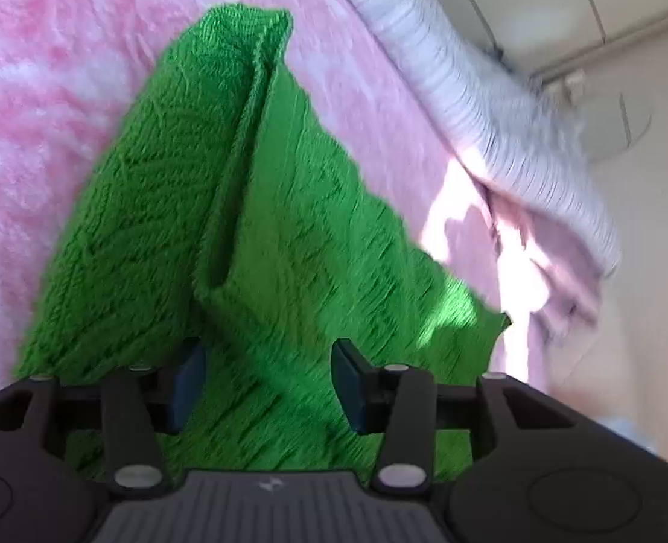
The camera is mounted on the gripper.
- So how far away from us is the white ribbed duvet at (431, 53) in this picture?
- 68 cm.
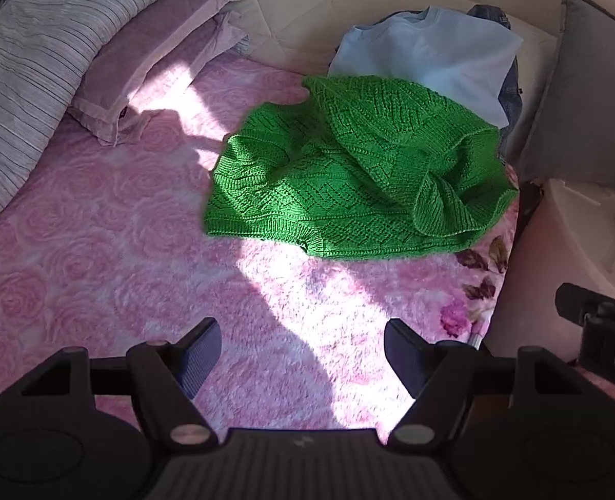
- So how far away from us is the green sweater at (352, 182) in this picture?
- 69 cm.
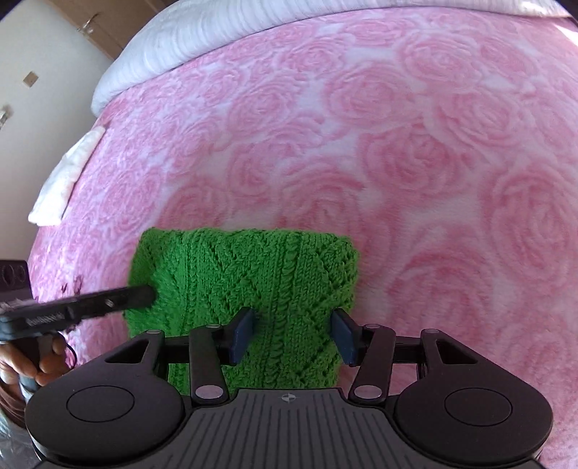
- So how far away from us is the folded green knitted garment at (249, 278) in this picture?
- 16 cm.
